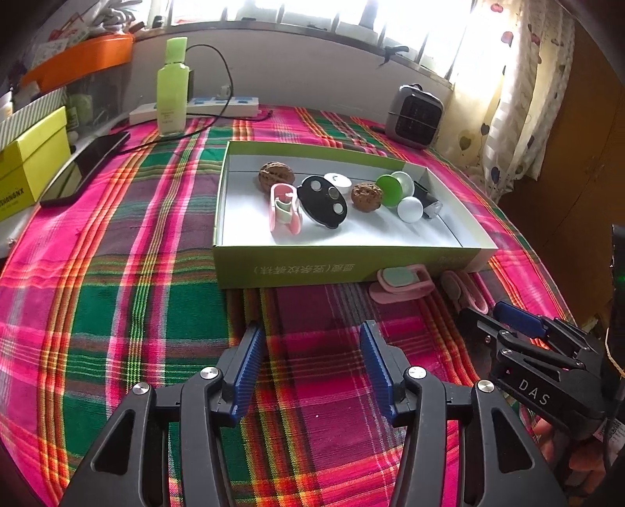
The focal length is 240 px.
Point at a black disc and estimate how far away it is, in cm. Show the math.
Location: (322, 201)
Edge pixels: (301, 182), (343, 220)
Apparent span = √((343 - 301)² + (220 - 182)²) = 57 px
Actual span ≈ 4.6 cm
Depth = focal length · actual span / apparent span = 240 · 4.6 / 57 = 19.4 cm
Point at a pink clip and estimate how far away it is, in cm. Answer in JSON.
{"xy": [284, 209], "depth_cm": 17.9}
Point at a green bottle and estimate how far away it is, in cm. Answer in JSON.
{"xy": [172, 88], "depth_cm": 21.8}
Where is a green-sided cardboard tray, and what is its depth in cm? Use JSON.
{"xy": [352, 269], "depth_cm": 14.7}
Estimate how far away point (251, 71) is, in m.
0.432
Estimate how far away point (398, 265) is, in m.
0.154
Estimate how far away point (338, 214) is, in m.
0.192
